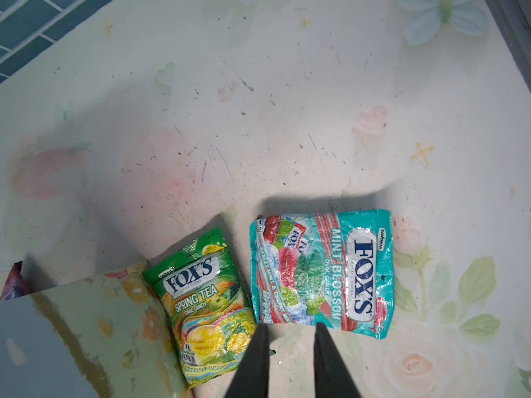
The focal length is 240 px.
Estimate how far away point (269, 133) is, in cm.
32.0
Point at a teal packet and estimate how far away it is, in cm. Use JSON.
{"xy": [321, 257], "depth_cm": 26.8}
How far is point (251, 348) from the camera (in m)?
0.078
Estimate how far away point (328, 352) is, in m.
0.075
